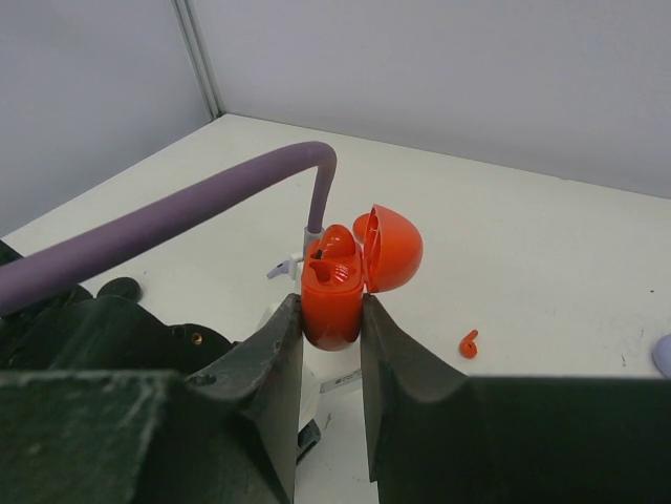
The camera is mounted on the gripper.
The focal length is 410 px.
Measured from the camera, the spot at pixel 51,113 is 70 cm away.
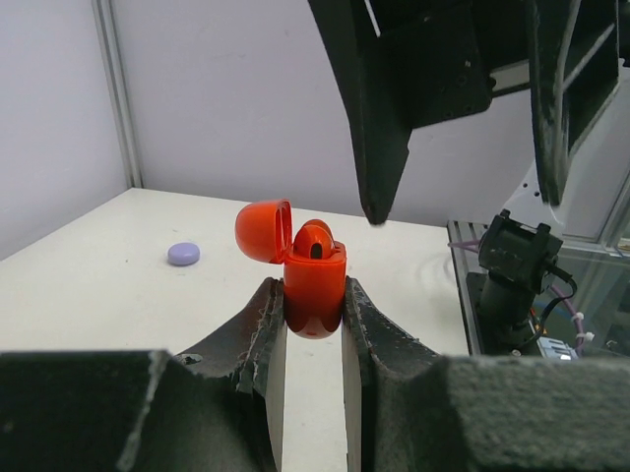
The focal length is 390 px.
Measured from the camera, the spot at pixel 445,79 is 18 cm away.
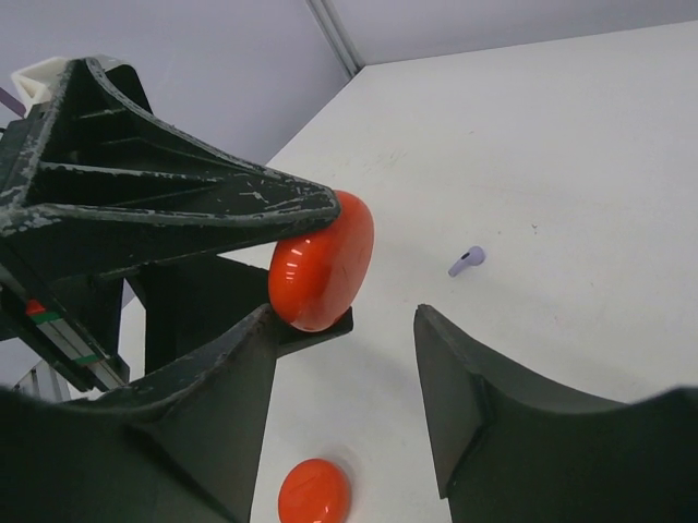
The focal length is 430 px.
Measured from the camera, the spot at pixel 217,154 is 13 cm away.
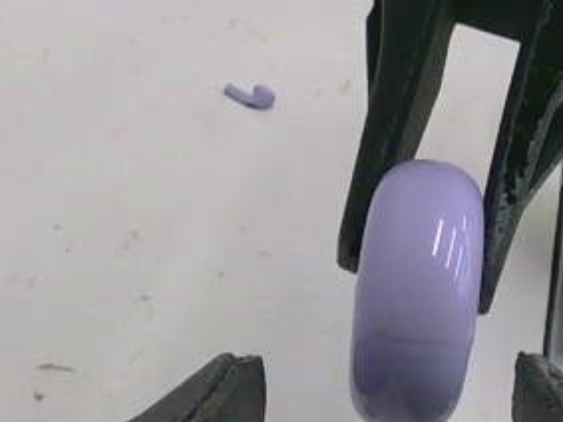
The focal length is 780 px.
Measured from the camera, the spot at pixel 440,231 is 12 cm away.
